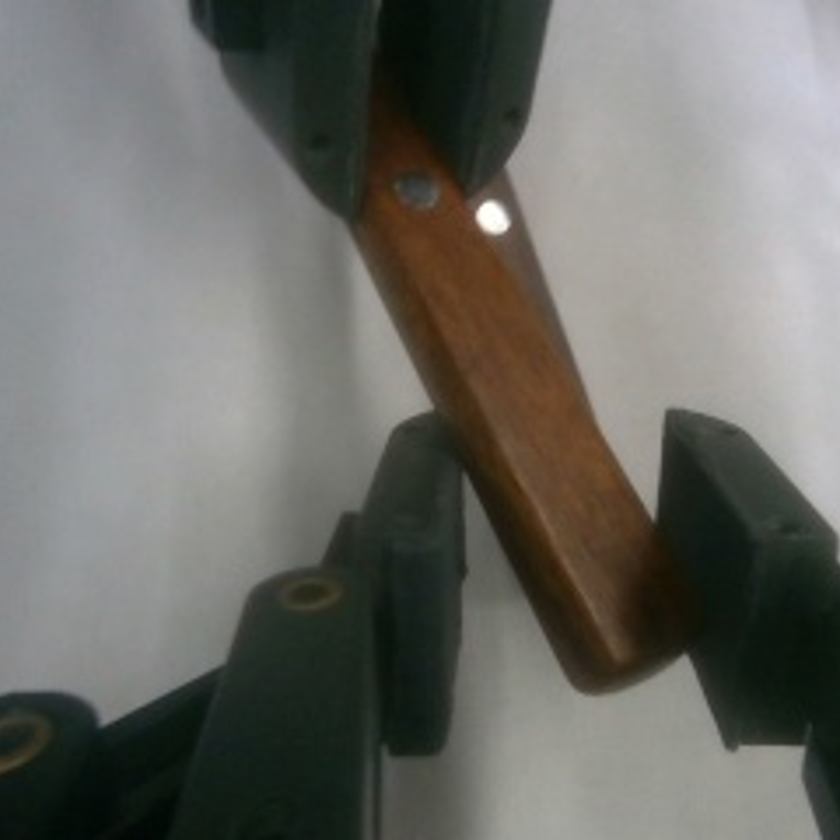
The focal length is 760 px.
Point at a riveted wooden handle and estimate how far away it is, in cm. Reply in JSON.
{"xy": [596, 572], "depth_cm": 8.0}
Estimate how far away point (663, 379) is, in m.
0.14
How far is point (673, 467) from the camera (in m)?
0.08
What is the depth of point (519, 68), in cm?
9.1
